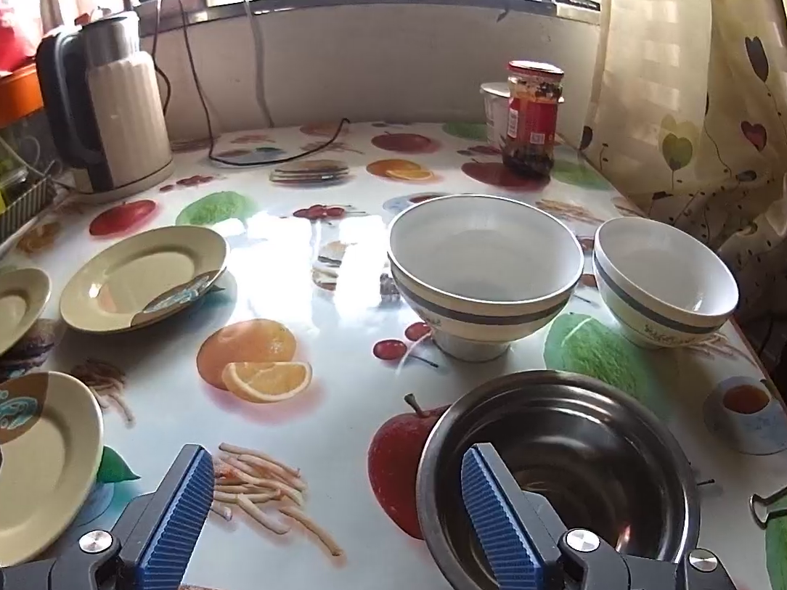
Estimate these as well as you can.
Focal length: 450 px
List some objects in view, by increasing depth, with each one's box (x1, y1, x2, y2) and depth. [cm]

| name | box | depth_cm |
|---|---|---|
| white bowl | [593, 217, 739, 348] | 25.9 |
| white bowl | [388, 195, 583, 361] | 26.4 |
| beige plate | [60, 226, 228, 333] | 34.5 |
| red lidded glass jar | [503, 60, 564, 176] | 39.9 |
| white electric kettle | [36, 11, 172, 200] | 41.9 |

